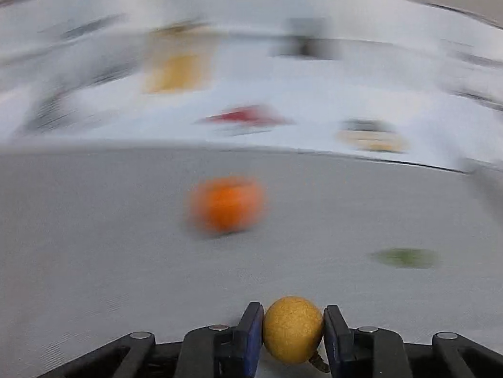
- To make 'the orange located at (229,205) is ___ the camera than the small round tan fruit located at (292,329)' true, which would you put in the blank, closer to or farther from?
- farther from
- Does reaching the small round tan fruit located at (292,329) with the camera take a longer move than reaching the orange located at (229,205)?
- no
